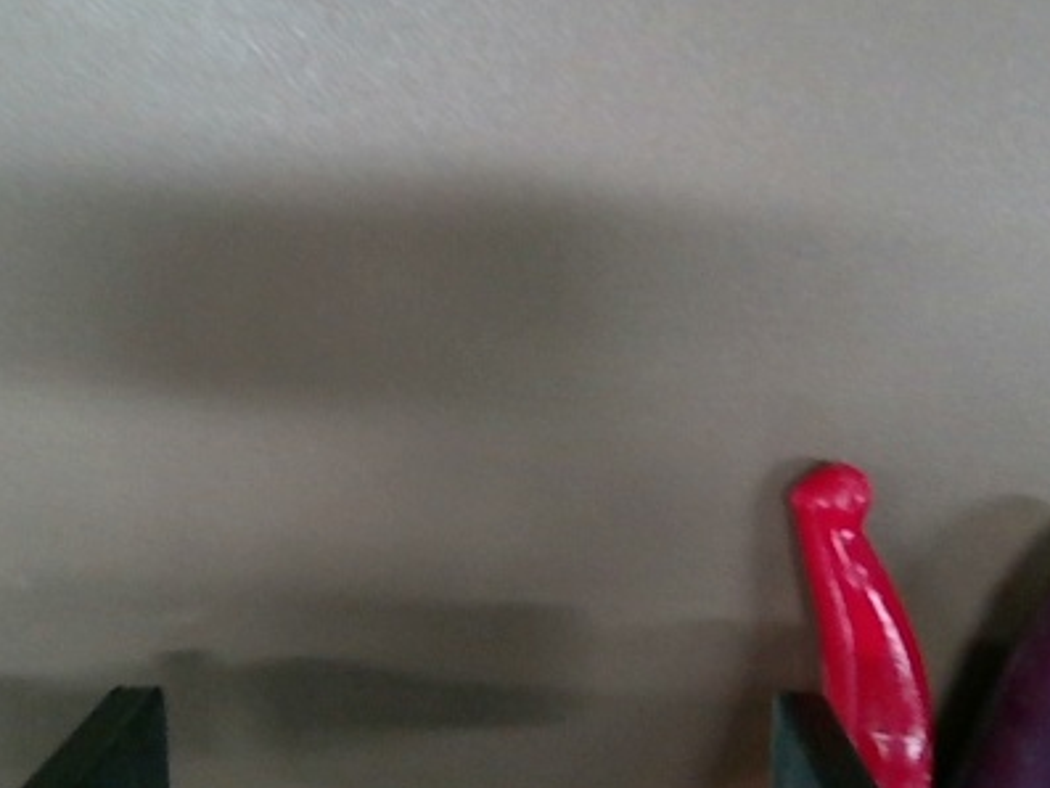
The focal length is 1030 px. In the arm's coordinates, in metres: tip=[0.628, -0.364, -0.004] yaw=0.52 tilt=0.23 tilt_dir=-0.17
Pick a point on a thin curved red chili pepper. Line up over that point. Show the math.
Thin curved red chili pepper: at (874, 659)
Where the gripper would land: (468, 694)
Error right in the image: about 0.067 m
Error up in the image: about 0.004 m
Image right, in the arm's axes = (cos(yaw), sin(yaw)) = (cos(0.52), sin(0.52)) = (0.868, 0.497)
Image up, in the arm's axes = (-sin(yaw), cos(yaw)) = (-0.497, 0.868)
Move = error right * image right + error up * image up = 0.067 * (0.868, 0.497) + 0.004 * (-0.497, 0.868) = (0.056, 0.037) m
Target = tip + move = (0.628, -0.364) + (0.056, 0.037) = (0.684, -0.327) m
Distance to move = sqrt(0.056^2 + 0.037^2) = 0.067 m
Lined up to begin with (within 0.02 m)? 0.067 >= 0.02, so no
